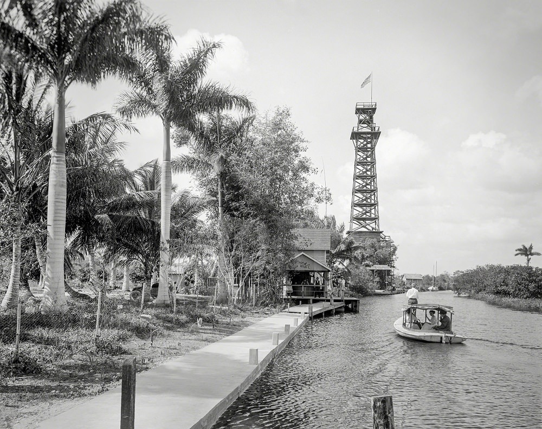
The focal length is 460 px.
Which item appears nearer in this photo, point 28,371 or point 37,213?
point 28,371

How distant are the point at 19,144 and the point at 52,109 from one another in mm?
2923

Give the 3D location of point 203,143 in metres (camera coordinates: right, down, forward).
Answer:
(-4.34, -4.53, 29.50)

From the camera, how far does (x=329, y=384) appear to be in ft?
42.7

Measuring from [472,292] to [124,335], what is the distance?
74.9 m

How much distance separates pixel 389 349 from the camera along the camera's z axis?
20.2 meters

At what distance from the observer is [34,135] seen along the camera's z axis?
57.0ft

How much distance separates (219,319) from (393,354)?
26.2 feet

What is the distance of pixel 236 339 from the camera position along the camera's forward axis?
16.7 metres

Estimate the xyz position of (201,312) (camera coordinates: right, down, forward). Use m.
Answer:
(-3.23, 4.54, 21.27)

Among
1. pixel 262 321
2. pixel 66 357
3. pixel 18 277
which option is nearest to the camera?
pixel 66 357

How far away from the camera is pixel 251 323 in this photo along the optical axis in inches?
885

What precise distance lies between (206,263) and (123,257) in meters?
7.65

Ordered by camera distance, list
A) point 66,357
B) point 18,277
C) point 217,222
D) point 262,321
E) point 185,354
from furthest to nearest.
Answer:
1. point 217,222
2. point 262,321
3. point 18,277
4. point 185,354
5. point 66,357

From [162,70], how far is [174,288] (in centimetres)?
967

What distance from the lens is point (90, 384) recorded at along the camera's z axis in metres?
9.30

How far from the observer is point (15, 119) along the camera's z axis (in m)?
12.3

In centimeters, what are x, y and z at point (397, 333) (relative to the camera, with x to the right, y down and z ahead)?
(672, 631, 2439)

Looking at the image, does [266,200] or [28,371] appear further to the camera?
[266,200]

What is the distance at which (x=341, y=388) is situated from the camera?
1269 cm

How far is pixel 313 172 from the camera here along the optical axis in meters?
34.3

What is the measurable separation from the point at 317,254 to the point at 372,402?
3705 centimetres

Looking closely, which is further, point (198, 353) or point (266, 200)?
point (266, 200)
